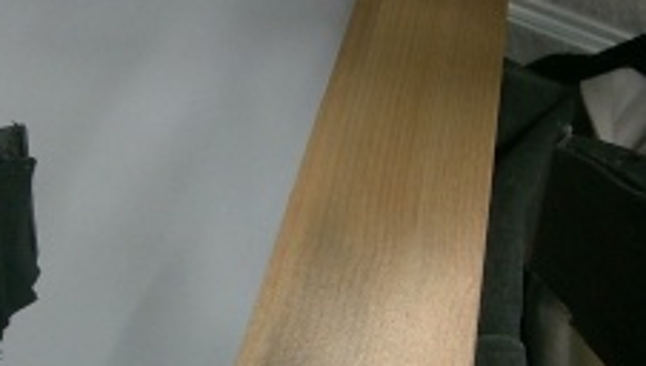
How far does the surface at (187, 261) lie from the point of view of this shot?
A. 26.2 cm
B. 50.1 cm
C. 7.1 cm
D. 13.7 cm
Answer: D
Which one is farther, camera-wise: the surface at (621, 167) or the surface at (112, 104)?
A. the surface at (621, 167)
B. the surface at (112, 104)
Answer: B
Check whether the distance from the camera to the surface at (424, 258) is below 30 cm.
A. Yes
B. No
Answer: A
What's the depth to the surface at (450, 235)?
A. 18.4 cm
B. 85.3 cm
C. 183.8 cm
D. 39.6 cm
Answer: A
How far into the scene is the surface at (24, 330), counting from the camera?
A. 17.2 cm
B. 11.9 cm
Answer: B
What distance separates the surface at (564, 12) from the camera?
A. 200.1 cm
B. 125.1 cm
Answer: B
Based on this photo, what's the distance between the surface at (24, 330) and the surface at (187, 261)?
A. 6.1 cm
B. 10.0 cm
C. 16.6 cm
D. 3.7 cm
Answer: D
